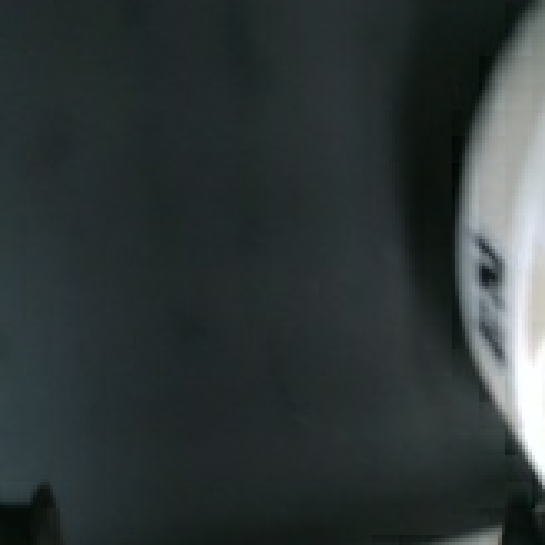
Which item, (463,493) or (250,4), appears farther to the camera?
(463,493)

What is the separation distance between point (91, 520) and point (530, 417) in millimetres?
145

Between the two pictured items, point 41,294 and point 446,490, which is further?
point 446,490

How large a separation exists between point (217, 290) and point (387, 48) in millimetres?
70

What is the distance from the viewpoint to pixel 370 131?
0.172 meters

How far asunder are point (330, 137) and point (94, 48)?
0.076 meters

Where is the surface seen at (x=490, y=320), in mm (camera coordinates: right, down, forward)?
(67, 8, 167)

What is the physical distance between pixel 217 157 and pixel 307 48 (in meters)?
0.034

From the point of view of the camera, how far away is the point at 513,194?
0.502ft

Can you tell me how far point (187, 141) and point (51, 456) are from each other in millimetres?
79

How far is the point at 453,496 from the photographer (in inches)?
7.96

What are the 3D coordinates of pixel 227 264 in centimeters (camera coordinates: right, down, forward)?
(-1.5, -0.2, 17.5)

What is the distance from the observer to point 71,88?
15.9 cm

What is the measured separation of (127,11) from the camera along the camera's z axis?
0.157m

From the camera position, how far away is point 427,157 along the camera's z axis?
0.176 m

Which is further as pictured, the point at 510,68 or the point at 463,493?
the point at 463,493

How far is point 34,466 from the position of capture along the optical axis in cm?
18.0

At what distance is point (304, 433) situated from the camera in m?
0.190

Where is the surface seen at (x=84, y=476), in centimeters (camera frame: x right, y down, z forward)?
(-6.6, 4.1, 18.3)

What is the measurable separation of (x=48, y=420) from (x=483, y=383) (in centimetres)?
15.4

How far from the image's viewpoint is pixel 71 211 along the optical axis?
16.6cm
